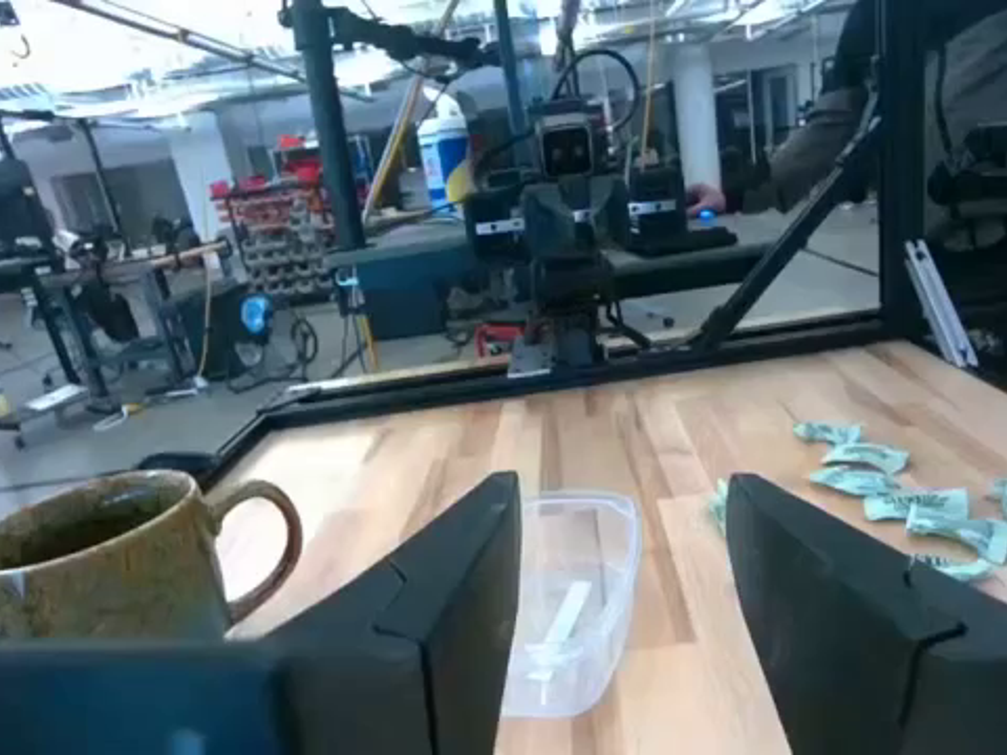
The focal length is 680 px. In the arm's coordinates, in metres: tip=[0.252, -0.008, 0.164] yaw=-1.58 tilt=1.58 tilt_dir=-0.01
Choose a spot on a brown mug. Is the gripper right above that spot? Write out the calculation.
Brown mug: pixel (93, 565)
Where the gripper would land: below the picture
Error right in the picture ≈ -0.222 m
Error up in the picture ≈ 0.143 m
Picture right, in the arm's axes = (cos(yaw), sin(yaw)) = (cos(-1.58), sin(-1.58)) = (-0.009, -1.000)
Picture up, in the arm's axes = (-sin(yaw), cos(yaw)) = (1.000, -0.009)
Move = error right * picture right + error up * picture up = -0.222 * (-0.009, -1.000) + 0.143 * (1.000, -0.009) = (0.145, 0.221) m
New position = tip + move = (0.252, -0.008) + (0.145, 0.221) = (0.397, 0.213) m
Length of the move = sqrt(0.145^2 + 0.221^2) = 0.264 m
Lined up (within 0.02 m)? 0.264 >= 0.02, so no
